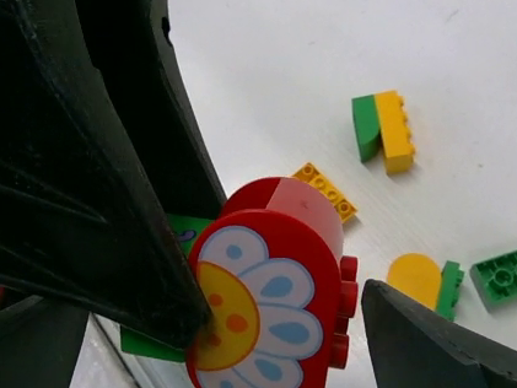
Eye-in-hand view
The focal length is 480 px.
How far ahead of the fingertips, along the approach axis, is the small green brick at (x=453, y=276) (centimeters)? A rough figure will do. Write numbers in words.
Answer: twelve centimetres
Teleop check — nudging the hand 20 centimetres forward, would it still be short of the green lego at (x=513, y=275)? Return a boolean.
Answer: false
Lateral shift needed to align the end effector with the yellow lego at (x=396, y=134) (centimeters)? A rough figure will do. Write numbers in words.
Answer: thirteen centimetres right
Is the green lego at (x=513, y=275) leftwards compared to the claw? Return a boolean.
Answer: false
What's the approach-axis offset to the yellow lego at (x=396, y=134) from the fingertips (centimeters)? A rough figure will do. Write numbers in words.
Answer: twenty-four centimetres
Where is the small green brick at (x=453, y=276) left-right relative to the gripper fingers, and how far (centimeters)? A rough figure will do. Write numbers in words.
Answer: sixteen centimetres right
